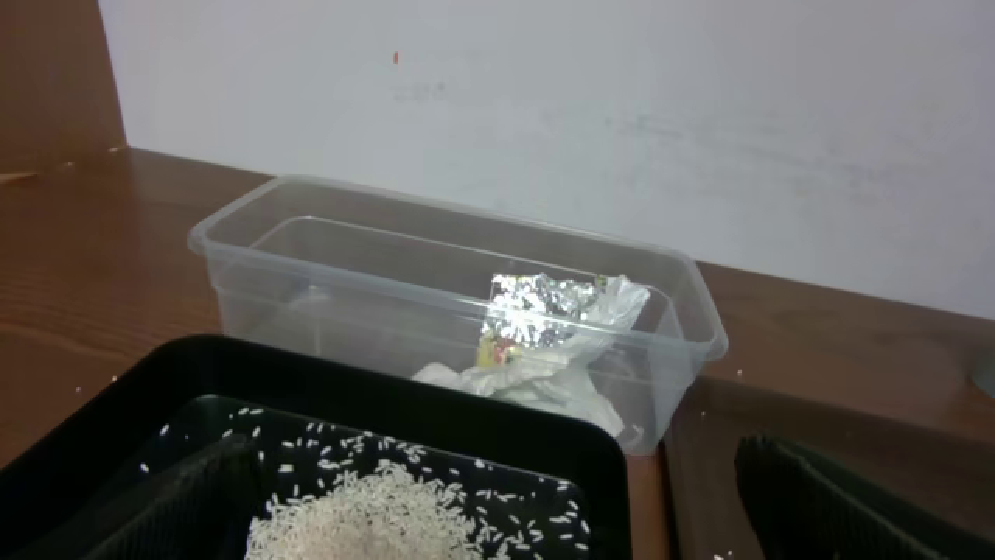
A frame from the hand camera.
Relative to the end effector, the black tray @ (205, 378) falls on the left.
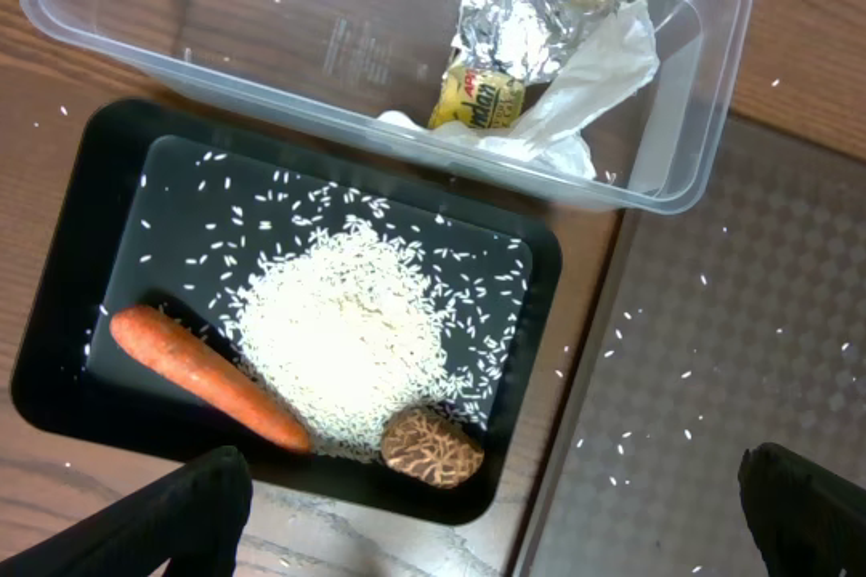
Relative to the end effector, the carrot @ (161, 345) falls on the left.
